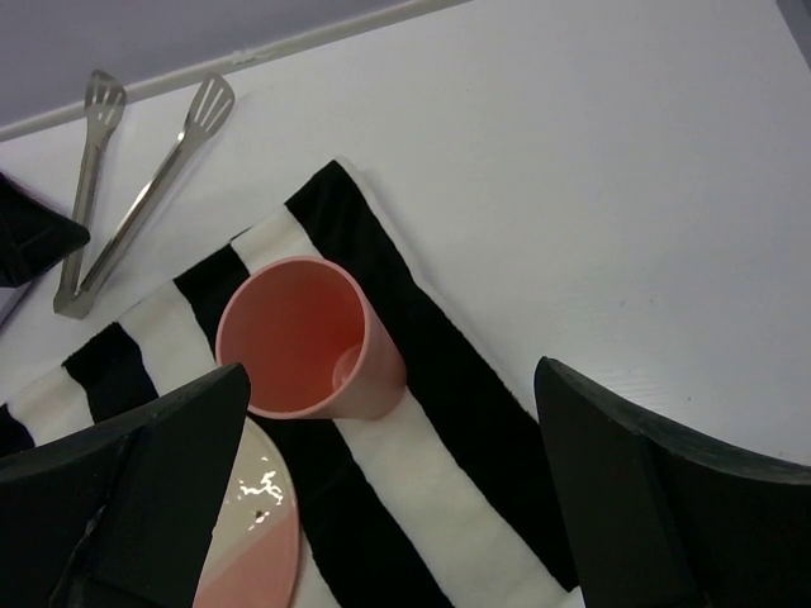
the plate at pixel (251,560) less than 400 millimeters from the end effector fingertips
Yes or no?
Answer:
Yes.
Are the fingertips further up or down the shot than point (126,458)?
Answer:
Up.
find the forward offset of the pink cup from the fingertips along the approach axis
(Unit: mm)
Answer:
117 millimeters.
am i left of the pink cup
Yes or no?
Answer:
No.
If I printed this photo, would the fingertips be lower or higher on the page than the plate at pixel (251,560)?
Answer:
Higher.
